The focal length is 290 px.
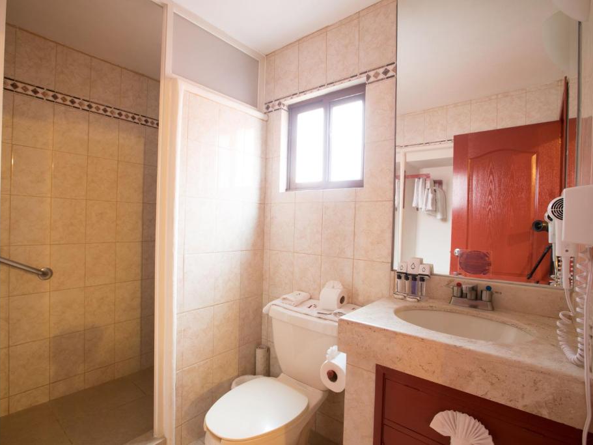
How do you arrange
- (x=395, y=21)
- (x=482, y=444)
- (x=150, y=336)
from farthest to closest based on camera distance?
(x=150, y=336)
(x=395, y=21)
(x=482, y=444)

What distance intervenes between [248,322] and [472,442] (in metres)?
1.31

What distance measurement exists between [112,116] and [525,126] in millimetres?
2427

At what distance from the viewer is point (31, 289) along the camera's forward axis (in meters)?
1.71

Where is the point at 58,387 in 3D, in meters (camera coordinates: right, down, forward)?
(-1.56, 1.08, 1.81)

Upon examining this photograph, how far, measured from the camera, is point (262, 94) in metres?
1.94

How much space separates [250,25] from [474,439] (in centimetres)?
204

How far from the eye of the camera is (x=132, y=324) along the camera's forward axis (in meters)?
2.18

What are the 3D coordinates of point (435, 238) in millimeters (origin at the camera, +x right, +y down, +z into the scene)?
(614, 73, 1322)

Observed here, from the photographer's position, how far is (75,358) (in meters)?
1.89

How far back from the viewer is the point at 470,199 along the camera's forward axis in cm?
125

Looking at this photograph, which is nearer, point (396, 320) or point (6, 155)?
point (396, 320)

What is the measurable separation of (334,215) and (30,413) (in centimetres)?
216

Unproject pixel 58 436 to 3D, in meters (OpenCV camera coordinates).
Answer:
(-1.30, 1.16, 1.51)

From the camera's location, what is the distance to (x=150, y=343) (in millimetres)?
2287

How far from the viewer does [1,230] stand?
161cm

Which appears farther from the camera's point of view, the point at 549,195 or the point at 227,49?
the point at 227,49

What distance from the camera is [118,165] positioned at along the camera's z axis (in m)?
2.07

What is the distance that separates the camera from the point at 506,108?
119cm

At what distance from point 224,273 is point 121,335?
1.15 metres

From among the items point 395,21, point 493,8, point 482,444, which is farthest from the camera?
point 395,21

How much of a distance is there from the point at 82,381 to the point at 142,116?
1.97 m
